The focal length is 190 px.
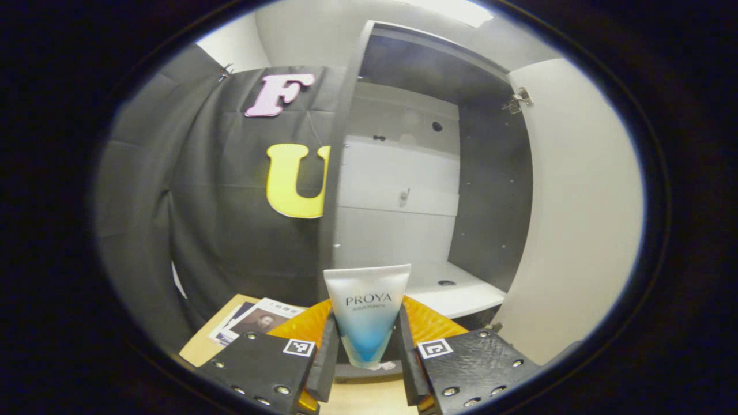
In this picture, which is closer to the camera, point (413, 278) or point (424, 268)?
point (413, 278)

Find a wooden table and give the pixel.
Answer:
[369, 397]

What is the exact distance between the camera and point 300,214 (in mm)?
645

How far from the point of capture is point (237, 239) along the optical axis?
0.597m

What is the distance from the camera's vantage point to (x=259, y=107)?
2.026ft

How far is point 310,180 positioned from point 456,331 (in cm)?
68.4

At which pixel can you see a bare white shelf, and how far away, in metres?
[455,290], 0.339 metres

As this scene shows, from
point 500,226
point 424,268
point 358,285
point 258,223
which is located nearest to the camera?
point 358,285

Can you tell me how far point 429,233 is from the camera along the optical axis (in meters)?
0.536

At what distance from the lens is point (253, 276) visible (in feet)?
2.025

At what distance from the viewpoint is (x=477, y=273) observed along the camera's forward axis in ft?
1.323

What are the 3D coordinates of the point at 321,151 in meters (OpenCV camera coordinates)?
(-0.182, -0.263, 0.673)

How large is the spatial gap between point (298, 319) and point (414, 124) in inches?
23.93

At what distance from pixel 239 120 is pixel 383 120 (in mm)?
658

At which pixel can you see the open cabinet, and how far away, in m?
(403, 190), 0.515 m

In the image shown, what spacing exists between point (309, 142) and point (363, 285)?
72.5cm

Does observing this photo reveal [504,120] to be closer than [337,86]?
Yes

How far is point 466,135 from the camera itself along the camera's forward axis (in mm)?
495

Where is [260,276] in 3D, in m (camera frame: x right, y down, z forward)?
(-0.446, 0.311, 0.624)

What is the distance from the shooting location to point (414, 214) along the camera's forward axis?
524 mm

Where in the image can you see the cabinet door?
[576,219]
